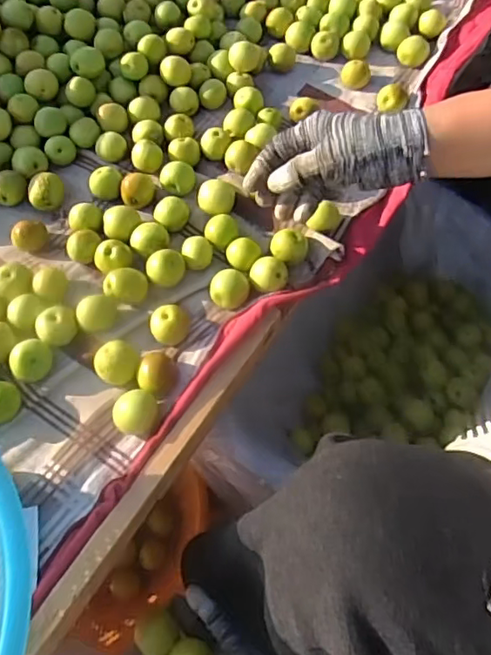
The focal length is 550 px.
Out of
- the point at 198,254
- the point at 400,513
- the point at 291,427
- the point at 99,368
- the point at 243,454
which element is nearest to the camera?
the point at 400,513

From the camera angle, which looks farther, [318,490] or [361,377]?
[361,377]

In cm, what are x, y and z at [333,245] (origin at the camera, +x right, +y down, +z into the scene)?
(7.9, -7.6, 49.3)

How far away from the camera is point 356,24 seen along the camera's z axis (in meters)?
0.61

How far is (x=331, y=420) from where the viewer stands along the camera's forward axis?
71.9 centimetres

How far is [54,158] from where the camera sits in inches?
21.16

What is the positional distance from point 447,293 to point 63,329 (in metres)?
0.51

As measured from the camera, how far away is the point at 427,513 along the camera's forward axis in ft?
0.99

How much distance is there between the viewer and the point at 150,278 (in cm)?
47.7

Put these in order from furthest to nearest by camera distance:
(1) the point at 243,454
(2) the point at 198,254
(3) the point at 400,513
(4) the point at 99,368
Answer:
(1) the point at 243,454 → (2) the point at 198,254 → (4) the point at 99,368 → (3) the point at 400,513

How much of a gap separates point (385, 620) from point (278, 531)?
0.228ft

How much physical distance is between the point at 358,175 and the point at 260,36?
0.34m

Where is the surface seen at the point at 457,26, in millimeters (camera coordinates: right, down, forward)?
(241, -342, 586)

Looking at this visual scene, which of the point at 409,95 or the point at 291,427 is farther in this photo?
the point at 291,427

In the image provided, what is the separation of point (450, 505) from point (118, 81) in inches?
20.13

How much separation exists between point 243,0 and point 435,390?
0.54 meters

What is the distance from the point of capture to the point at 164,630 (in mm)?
470

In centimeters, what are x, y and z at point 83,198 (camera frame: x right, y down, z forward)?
(-16.5, -13.2, 54.1)

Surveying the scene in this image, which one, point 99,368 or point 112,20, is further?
point 112,20

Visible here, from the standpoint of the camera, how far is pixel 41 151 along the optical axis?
0.53 metres

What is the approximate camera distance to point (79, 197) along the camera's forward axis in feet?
1.77

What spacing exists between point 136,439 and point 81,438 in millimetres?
41

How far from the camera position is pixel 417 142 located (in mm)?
372
